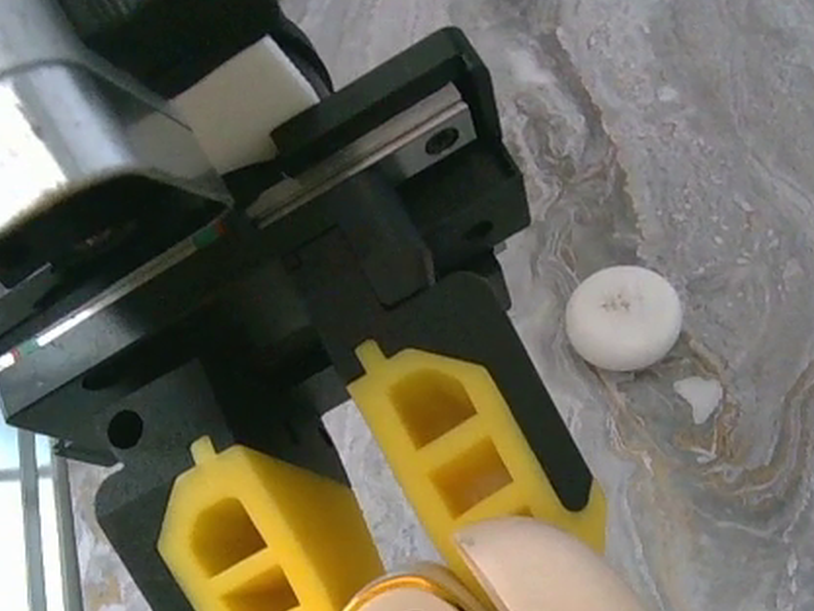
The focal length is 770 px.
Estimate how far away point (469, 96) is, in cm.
11.7
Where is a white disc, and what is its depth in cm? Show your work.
Location: (625, 315)
Opposite edges: (567, 318), (682, 318)
Size in the image = 682 - 567 = 115 px
Physical size: about 4.8 cm
Depth = focal length * physical size / size in the image = 770 * 4.8 / 115 = 32.1 cm
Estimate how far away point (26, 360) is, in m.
0.117
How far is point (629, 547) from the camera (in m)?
0.301
